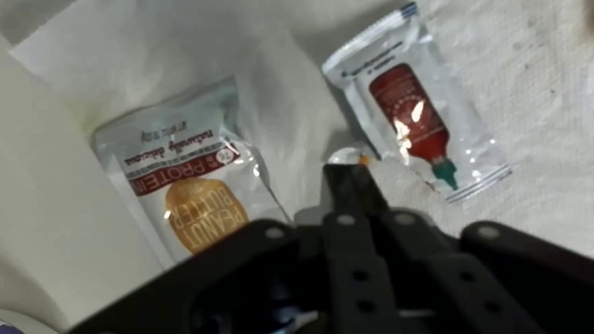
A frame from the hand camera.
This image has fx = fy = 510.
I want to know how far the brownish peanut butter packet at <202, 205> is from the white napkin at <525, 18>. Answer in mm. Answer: Around 137 millimeters
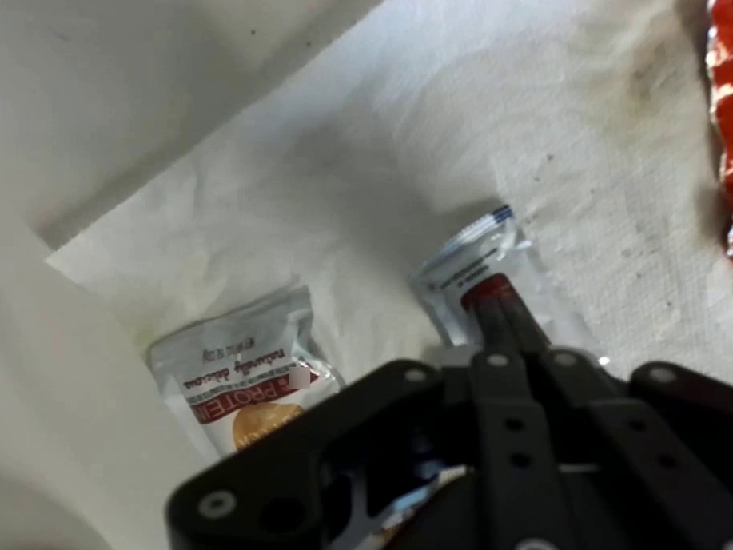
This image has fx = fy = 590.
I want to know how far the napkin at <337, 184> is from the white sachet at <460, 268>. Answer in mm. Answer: Around 45 millimeters
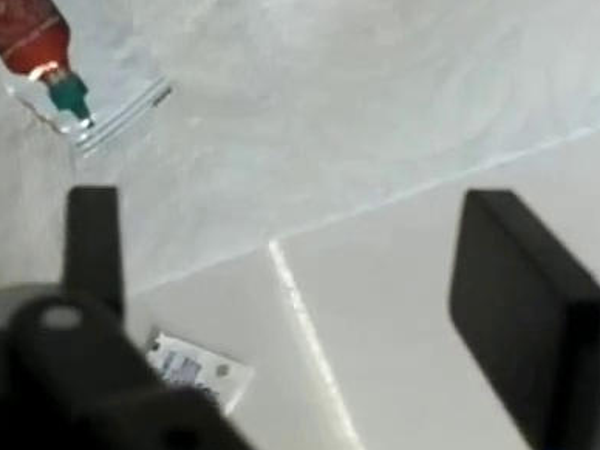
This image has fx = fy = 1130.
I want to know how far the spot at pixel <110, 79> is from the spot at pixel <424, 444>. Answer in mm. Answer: Around 126 millimeters
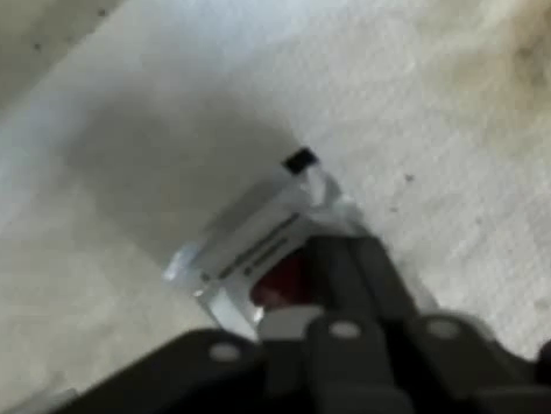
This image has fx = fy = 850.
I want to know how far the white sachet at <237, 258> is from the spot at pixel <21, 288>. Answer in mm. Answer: Around 48 millimeters
